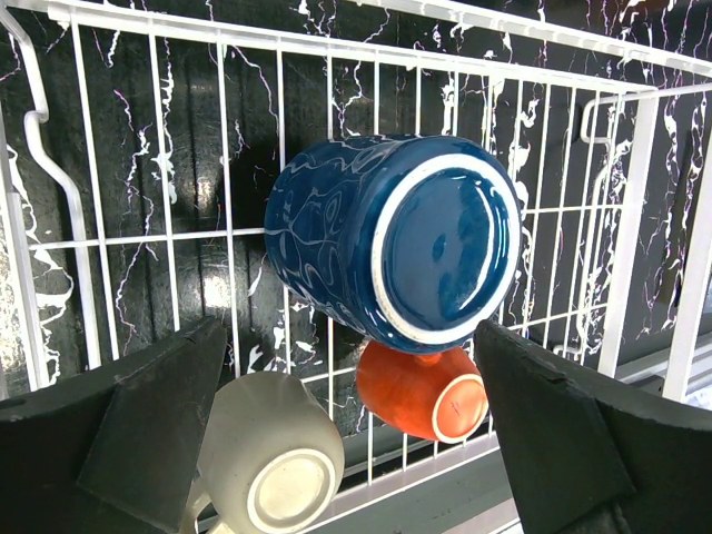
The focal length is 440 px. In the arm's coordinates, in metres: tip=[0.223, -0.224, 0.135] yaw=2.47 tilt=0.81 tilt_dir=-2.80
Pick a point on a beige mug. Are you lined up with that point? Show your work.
Beige mug: pixel (270, 461)
Spot straight below the gripper: (321, 309)
Error right in the image ≈ -0.023 m
Error up in the image ≈ -0.061 m
Image right, in the arm's axes = (cos(yaw), sin(yaw)) = (cos(2.47), sin(2.47)) = (-0.783, 0.622)
Image up, in the arm's axes = (-sin(yaw), cos(yaw)) = (-0.622, -0.783)
Move = error right * image right + error up * image up = -0.023 * (-0.783, 0.622) + (-0.061) * (-0.622, -0.783) = (0.056, 0.033) m
Target = tip + move = (0.223, -0.224) + (0.056, 0.033) = (0.279, -0.191) m
Distance to move = sqrt(0.056^2 + 0.033^2) = 0.065 m
Lined up (within 0.02 m)? 0.065 >= 0.02, so no
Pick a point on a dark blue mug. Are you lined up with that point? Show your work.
Dark blue mug: pixel (394, 230)
Spot straight below the gripper: (321, 309)
Error right in the image ≈ 0.013 m
Error up in the image ≈ 0.033 m
Image right, in the arm's axes = (cos(yaw), sin(yaw)) = (cos(2.47), sin(2.47)) = (-0.783, 0.622)
Image up, in the arm's axes = (-sin(yaw), cos(yaw)) = (-0.622, -0.783)
Move = error right * image right + error up * image up = 0.013 * (-0.783, 0.622) + 0.033 * (-0.622, -0.783) = (-0.031, -0.018) m
Target = tip + move = (0.223, -0.224) + (-0.031, -0.018) = (0.192, -0.242) m
Distance to move = sqrt((-0.031)^2 + (-0.018)^2) = 0.036 m
Lined up (within 0.02 m)? 0.036 >= 0.02, so no
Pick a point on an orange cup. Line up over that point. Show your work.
Orange cup: pixel (431, 395)
Spot straight below the gripper: (321, 309)
Error right in the image ≈ 0.060 m
Error up in the image ≈ -0.053 m
Image right, in the arm's axes = (cos(yaw), sin(yaw)) = (cos(2.47), sin(2.47)) = (-0.783, 0.622)
Image up, in the arm's axes = (-sin(yaw), cos(yaw)) = (-0.622, -0.783)
Move = error right * image right + error up * image up = 0.060 * (-0.783, 0.622) + (-0.053) * (-0.622, -0.783) = (-0.014, 0.079) m
Target = tip + move = (0.223, -0.224) + (-0.014, 0.079) = (0.209, -0.145) m
Distance to move = sqrt((-0.014)^2 + 0.079^2) = 0.080 m
Lined up before moving (within 0.02 m)? 0.080 >= 0.02, so no
